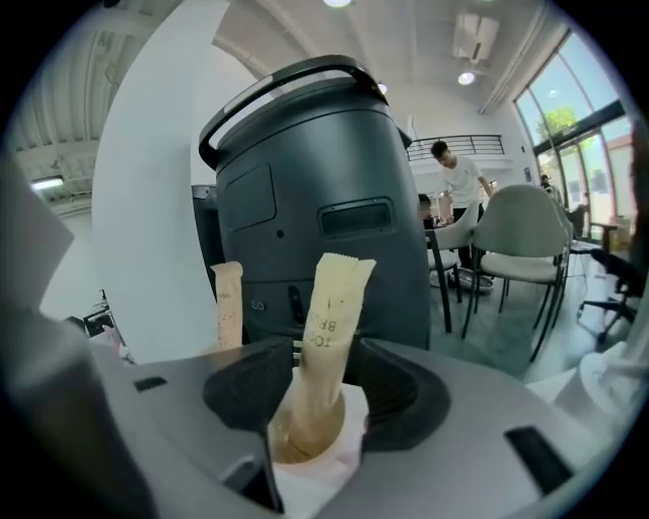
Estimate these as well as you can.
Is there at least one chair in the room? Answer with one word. Yes
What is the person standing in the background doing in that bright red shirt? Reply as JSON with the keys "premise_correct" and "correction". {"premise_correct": false, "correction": "The standing person's shirt is white, not red; they are leaning near the chairs."}
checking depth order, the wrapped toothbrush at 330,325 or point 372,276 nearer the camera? the wrapped toothbrush at 330,325
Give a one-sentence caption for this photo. A gripper holds a printed paper packet in front of a large dark container in a bright, high-ceilinged room.
